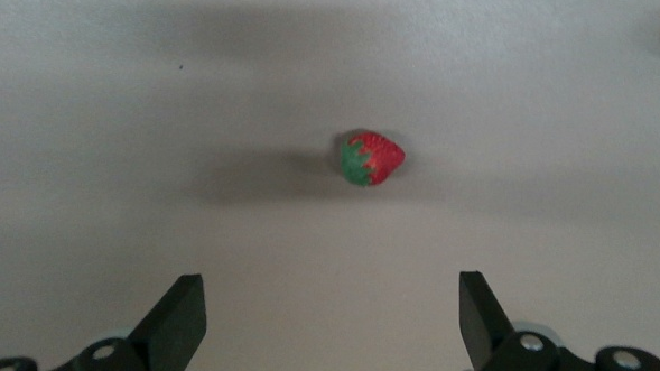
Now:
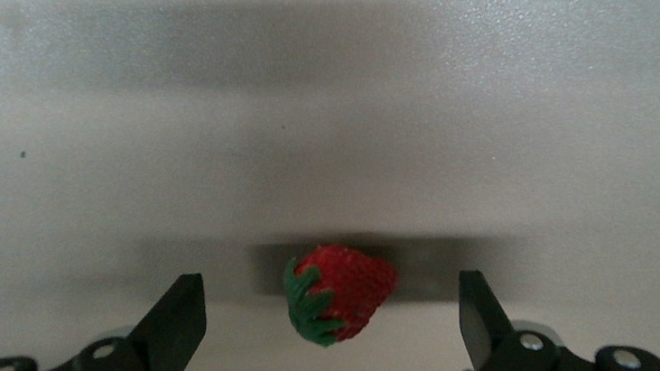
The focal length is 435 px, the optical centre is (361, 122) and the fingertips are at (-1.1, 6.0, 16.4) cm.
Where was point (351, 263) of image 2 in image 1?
[381, 143]
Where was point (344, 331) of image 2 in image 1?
[376, 176]
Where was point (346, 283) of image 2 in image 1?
[379, 151]
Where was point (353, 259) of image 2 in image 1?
[383, 142]
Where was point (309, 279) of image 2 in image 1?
[358, 147]
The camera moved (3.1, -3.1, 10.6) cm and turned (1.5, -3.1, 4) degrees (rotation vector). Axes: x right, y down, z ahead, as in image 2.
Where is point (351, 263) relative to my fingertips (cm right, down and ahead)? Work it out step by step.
Same point in image 1: (381, 143)
Lens distortion: small
Corrected for the turn = (381, 143) rotated by (-1.5, 3.1, -4) degrees = (407, 152)
Parallax in y = 152 - 263 = -111 px
Pixels from centre = 152 - 122 = 30 px
Depth = (focal length * move down - pixels from centre * move ahead) / parallax = (435 * (-3.1) - 30 * 10.6) / (-111) = (-1348.5 - 318) / (-111) = -1666.5 / (-111) = 15.0 cm
Right of the camera = (x - centre x) * depth / focal length = (351 - 361) * 15.0 / 435 = -0.3 cm
Down from the camera = (y - centre y) * depth / focal length = (263 - 122) * 15.0 / 435 = 4.9 cm
Offset = (right, down, depth) - fingertips = (-0.3, 4.9, 15.0) - (-1.1, 6.0, 16.4) = (0.8, -1.1, -1.4) cm
Between the fingers? maybe
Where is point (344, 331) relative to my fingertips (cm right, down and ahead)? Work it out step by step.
Same point in image 1: (376, 176)
Lens distortion: small
Corrected for the turn = (376, 176) rotated by (-1.5, 3.1, -4) degrees = (404, 186)
Parallax in y = 186 - 331 = -145 px
Pixels from centre = 186 - 122 = 64 px
Depth = (focal length * move down - pixels from centre * move ahead) / parallax = (435 * (-3.1) - 64 * 10.6) / (-145) = (-1348.5 - 678.4) / (-145) = -2026.9 / (-145) = 14.0 cm
Right of the camera = (x - centre x) * depth / focal length = (344 - 361) * 14.0 / 435 = -0.5 cm
Down from the camera = (y - centre y) * depth / focal length = (331 - 122) * 14.0 / 435 = 6.7 cm
Offset = (right, down, depth) - fingertips = (-0.5, 6.7, 14.0) - (-1.1, 6.0, 16.4) = (0.6, 0.7, -2.4) cm
Between the fingers? yes
